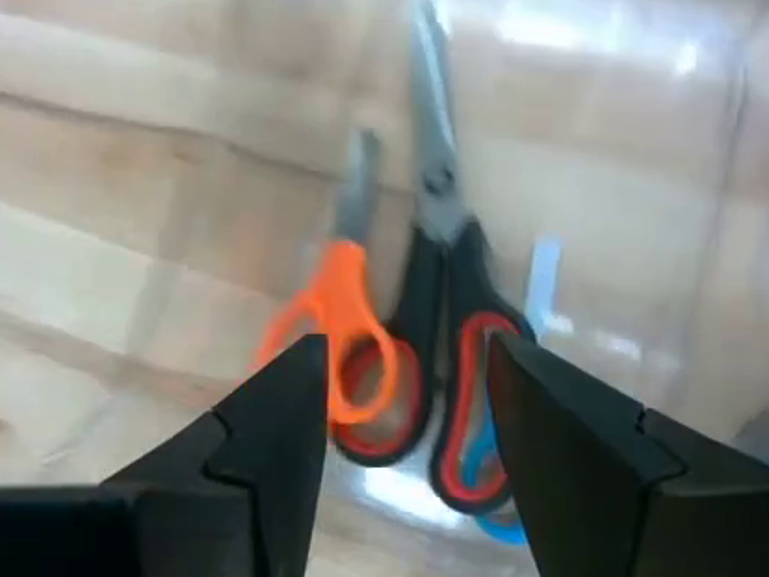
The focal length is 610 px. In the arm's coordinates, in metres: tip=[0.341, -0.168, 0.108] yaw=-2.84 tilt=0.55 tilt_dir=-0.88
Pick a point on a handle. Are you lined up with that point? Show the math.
Handle: pixel (483, 314)
Where the gripper would land: (465, 361)
Error right in the picture ≈ 0.006 m
Error up in the picture ≈ 0.017 m
Picture right, in the arm's axes = (cos(yaw), sin(yaw)) = (cos(-2.84), sin(-2.84)) = (-0.955, -0.297)
Picture up, in the arm's axes = (-sin(yaw), cos(yaw)) = (0.297, -0.955)
Move = error right × picture right + error up × picture up = 0.006 × (-0.955, -0.297) + 0.017 × (0.297, -0.955) = (-0.001, -0.018) m
Target = tip + move = (0.341, -0.168) + (-0.001, -0.018) = (0.340, -0.186) m
Length of the move = √((-0.001)² + (-0.018)²) = 0.018 m
Lined up (within 0.02 m)? 0.018 < 0.02, so yes
